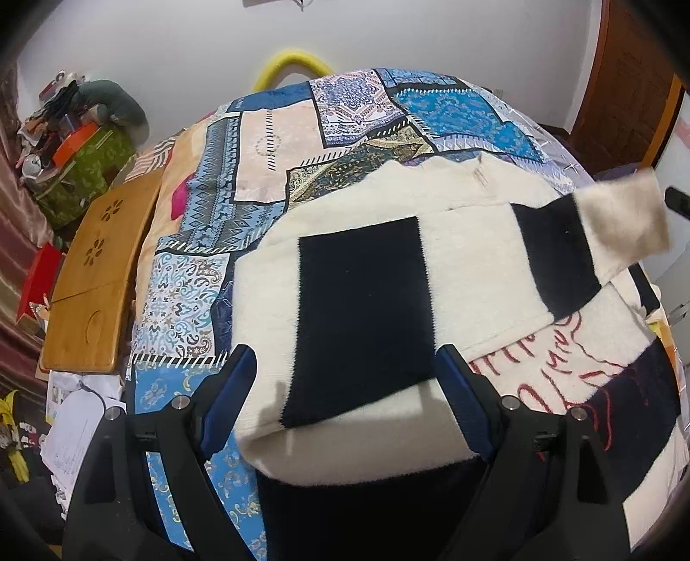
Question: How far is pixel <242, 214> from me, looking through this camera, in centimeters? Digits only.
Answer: 38.7

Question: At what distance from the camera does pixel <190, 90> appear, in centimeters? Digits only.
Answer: 93.7

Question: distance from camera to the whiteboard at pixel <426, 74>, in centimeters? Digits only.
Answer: No whiteboard in view.

